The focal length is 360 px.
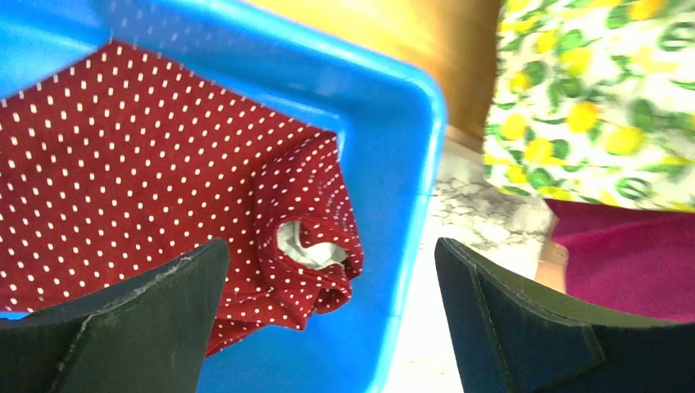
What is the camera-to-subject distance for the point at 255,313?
0.32 m

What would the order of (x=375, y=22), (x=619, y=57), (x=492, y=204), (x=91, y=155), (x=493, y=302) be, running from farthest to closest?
(x=492, y=204)
(x=375, y=22)
(x=91, y=155)
(x=619, y=57)
(x=493, y=302)

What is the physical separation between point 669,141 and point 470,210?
294mm

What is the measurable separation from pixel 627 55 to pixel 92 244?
0.41 m

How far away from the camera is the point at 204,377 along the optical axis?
0.30m

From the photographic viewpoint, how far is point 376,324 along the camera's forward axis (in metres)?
0.33

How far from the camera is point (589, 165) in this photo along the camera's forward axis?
0.833 feet

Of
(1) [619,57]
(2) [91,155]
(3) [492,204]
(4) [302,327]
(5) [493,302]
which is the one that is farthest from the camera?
(3) [492,204]

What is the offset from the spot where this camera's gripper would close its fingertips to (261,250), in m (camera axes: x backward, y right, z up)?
(-0.122, -0.062, -0.019)

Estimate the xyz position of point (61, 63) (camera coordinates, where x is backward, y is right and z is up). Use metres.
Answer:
(-0.272, -0.225, 0.106)

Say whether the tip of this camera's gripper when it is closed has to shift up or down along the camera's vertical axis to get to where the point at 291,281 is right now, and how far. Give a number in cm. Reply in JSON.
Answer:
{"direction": "down", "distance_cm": 4.5}

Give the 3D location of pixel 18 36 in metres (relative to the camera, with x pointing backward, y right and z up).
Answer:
(-0.262, -0.247, 0.122)

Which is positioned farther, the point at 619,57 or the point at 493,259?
the point at 493,259

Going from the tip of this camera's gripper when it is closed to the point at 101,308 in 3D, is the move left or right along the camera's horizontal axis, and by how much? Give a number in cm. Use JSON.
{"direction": "left", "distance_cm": 4.6}

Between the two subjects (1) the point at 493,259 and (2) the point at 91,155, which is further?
(1) the point at 493,259

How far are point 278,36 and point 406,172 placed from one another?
153 mm

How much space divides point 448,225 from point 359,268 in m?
0.20

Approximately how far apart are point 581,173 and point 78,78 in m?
0.38

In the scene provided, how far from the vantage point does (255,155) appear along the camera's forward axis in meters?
0.31

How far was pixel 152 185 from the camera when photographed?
0.28 meters

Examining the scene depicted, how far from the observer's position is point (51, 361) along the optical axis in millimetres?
59

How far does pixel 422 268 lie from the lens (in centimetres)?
48.5

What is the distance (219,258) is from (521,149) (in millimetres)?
257

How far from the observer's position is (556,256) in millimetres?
574

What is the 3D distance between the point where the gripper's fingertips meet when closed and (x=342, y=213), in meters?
0.18

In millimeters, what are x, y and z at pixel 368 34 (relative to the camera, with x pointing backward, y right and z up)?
(-386, 19, 181)

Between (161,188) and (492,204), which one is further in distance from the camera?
(492,204)
